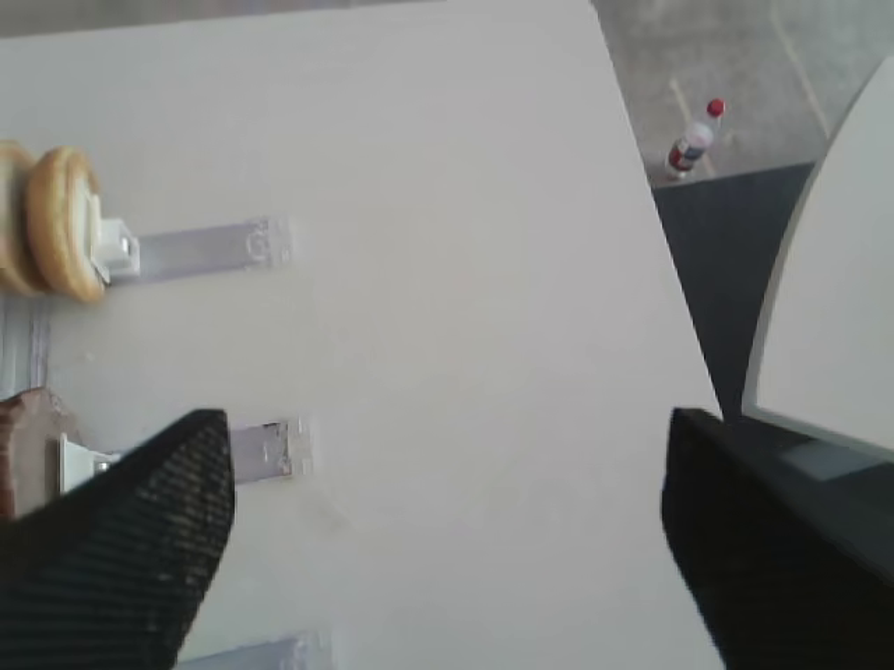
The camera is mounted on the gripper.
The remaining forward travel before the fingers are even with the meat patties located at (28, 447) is 202 millimetres.
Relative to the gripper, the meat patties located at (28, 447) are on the left.
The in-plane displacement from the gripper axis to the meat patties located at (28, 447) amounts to 217 millimetres left and 128 millimetres down.
